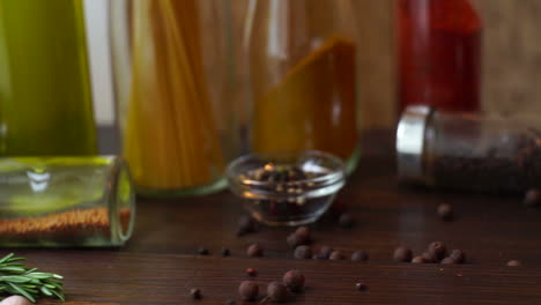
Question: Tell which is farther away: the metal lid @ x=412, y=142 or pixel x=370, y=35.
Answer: Pixel x=370, y=35 is more distant.

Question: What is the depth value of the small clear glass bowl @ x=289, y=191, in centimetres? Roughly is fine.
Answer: About 60 centimetres.

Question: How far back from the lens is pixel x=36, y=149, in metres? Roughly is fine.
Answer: 0.64 metres or so.

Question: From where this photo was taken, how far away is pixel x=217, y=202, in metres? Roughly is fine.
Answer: 0.65 metres, roughly.

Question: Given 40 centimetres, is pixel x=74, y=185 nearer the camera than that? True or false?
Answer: False.

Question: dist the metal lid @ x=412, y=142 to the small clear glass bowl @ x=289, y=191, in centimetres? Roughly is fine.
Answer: Roughly 10 centimetres.

